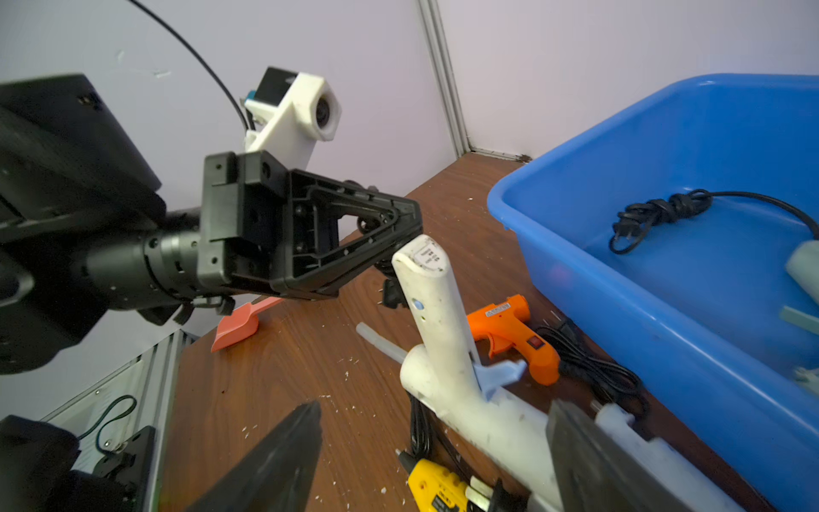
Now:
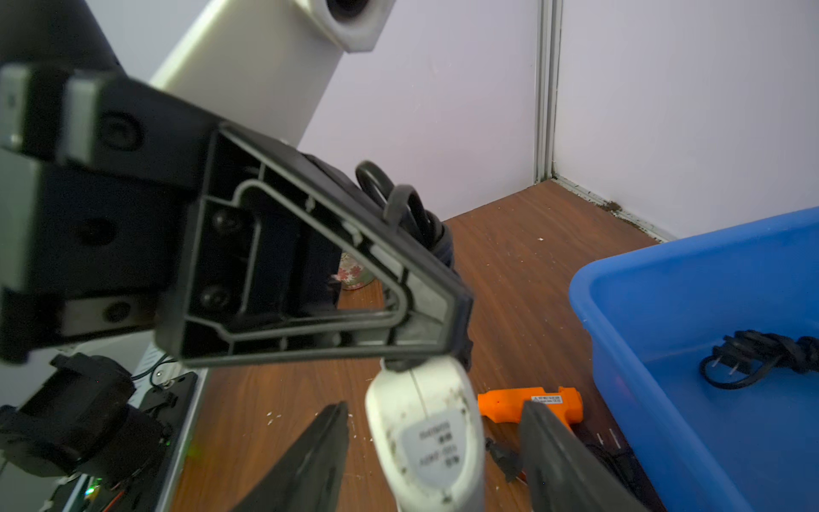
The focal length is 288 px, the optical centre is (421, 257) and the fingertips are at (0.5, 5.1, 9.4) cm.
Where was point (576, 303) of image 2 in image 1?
[500, 215]
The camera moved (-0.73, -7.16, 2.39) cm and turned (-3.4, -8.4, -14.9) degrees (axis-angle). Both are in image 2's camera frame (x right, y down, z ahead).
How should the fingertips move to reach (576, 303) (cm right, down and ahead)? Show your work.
Same point in image 1: (500, 215)
Lens distortion: small, but non-square pixels can throw off triangulation
Depth: about 24.9 cm
Right of the camera: about 13.4 cm
Down from the camera: about 3.7 cm
Offset = (right, down, depth) - fingertips = (13.4, 3.7, 24.9) - (0.5, 5.1, 9.4) = (12.9, -1.4, 15.5) cm
Between the fingers? no
